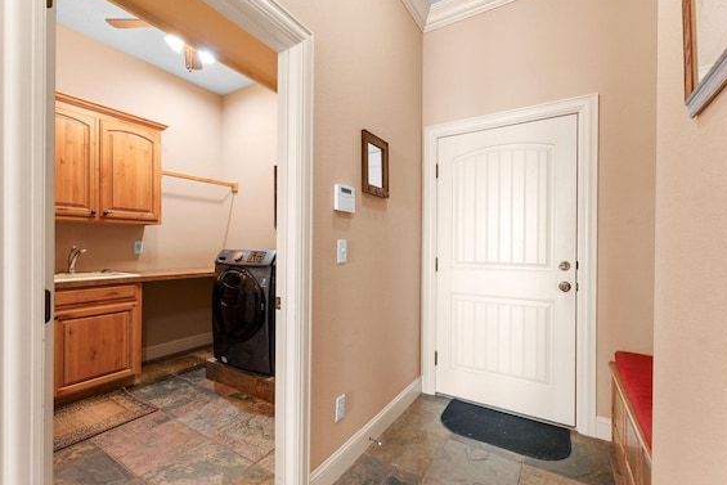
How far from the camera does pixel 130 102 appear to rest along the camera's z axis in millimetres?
3195

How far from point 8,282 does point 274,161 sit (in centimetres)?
321

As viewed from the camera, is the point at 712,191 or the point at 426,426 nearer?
the point at 712,191

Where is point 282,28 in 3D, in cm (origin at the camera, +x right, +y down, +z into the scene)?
(-33, -85, 132)

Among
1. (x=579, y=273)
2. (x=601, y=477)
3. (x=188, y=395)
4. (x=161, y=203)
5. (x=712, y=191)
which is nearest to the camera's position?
(x=712, y=191)

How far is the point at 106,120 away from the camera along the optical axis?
270 cm

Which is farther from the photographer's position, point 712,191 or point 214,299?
point 214,299

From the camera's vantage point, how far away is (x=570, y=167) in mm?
2162

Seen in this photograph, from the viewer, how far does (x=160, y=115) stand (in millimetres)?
3441

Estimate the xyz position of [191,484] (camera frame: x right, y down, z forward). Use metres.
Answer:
(-0.83, 1.16, 1.57)

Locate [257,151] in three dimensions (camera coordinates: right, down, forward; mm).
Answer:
(-1230, -1055, 3826)

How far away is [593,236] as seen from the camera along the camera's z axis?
2.08 m

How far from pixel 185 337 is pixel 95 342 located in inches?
48.3

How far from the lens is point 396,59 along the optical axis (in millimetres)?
2245

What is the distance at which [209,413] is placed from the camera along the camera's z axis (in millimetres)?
2247

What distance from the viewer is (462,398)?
2.51m

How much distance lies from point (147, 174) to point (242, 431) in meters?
2.37

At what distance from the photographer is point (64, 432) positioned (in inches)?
76.9

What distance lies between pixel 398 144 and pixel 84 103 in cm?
247

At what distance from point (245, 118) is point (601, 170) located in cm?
352

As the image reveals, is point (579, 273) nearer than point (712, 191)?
No

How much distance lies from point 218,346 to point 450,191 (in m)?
2.23

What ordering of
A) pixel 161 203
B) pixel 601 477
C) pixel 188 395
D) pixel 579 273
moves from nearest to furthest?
pixel 601 477 → pixel 579 273 → pixel 188 395 → pixel 161 203
